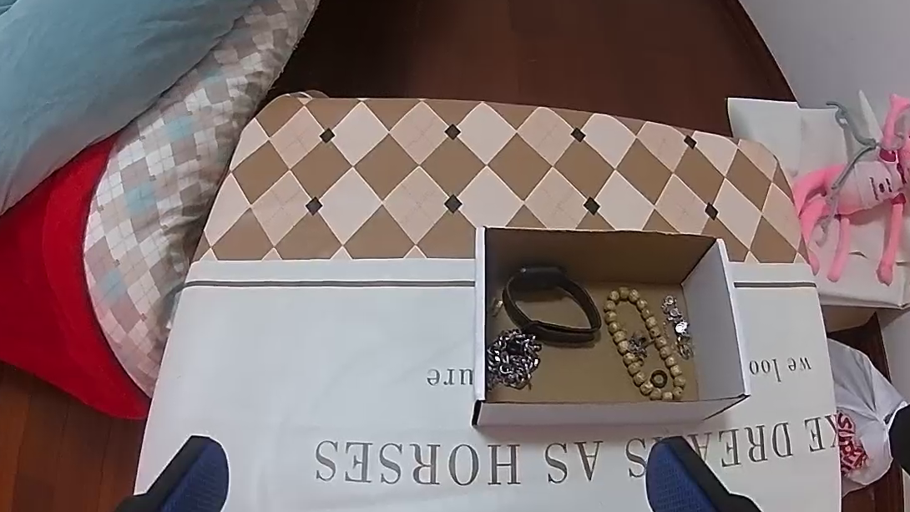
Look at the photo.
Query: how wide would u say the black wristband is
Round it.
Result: The black wristband: about 8 cm.
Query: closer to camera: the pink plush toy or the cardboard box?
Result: The cardboard box.
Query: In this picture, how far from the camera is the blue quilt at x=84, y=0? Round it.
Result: Roughly 36 cm from the viewpoint.
